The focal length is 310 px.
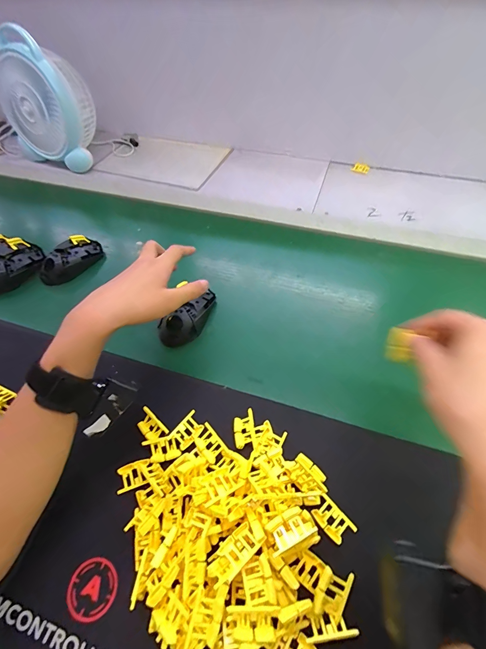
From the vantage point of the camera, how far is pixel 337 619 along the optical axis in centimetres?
27.3

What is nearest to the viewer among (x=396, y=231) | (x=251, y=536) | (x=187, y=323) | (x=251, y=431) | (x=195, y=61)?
(x=251, y=536)

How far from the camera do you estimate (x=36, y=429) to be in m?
0.279

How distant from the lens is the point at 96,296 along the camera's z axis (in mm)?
313

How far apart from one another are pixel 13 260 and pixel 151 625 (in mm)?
555

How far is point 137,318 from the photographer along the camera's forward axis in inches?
12.83

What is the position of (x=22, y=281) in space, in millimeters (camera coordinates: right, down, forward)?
(-384, -75, 535)

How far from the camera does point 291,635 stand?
26.8 centimetres

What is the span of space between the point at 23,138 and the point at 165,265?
75.1 centimetres

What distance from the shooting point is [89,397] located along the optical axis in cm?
30.8

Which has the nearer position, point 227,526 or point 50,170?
point 227,526

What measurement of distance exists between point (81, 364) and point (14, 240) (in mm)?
413

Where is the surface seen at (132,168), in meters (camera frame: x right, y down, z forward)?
(-0.308, -0.432, 0.862)

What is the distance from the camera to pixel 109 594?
0.971 feet

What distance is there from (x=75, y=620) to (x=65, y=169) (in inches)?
34.70

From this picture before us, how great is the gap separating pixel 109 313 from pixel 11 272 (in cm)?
35.6

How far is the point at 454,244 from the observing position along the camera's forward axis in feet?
2.029

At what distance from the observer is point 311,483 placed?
32.1cm

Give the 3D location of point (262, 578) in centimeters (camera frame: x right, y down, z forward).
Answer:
(1.7, 22.5, 27.5)

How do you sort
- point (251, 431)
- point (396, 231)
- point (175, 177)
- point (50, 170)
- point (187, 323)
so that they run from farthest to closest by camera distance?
point (175, 177) > point (50, 170) > point (396, 231) > point (187, 323) > point (251, 431)

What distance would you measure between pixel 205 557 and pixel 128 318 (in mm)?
243

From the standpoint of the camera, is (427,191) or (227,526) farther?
(427,191)

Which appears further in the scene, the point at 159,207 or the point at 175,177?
the point at 175,177
